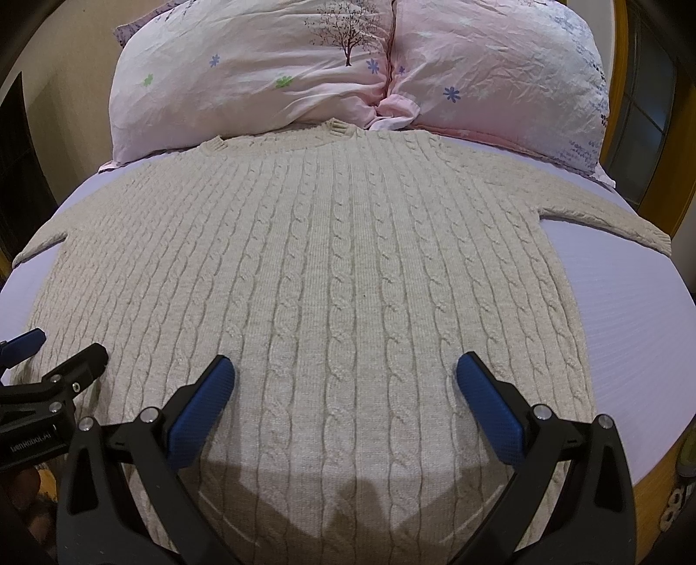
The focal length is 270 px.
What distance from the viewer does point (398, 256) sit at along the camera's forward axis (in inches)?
6.85

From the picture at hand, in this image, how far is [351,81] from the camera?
0.301 metres

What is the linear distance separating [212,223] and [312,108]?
23.0 cm

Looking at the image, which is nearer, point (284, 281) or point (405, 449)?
point (405, 449)

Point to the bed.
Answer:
(627, 313)

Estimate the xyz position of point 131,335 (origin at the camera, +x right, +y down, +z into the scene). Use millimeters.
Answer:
(-143, 32, 131)

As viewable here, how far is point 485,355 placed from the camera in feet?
0.419

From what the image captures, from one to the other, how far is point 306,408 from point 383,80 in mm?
435

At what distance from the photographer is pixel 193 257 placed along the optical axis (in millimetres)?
175

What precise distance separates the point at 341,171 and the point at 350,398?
0.690 feet

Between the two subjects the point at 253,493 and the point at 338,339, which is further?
the point at 338,339

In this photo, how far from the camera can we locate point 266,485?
0.089 metres

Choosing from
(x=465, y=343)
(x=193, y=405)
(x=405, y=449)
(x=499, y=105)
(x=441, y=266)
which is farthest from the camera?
(x=499, y=105)

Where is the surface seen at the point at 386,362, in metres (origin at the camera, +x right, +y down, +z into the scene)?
(0.018, 0.037, 0.128)

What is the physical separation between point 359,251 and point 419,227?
53 mm

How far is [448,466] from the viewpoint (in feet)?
0.308

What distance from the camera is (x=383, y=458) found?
0.098m

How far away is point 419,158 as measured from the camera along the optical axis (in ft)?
0.886
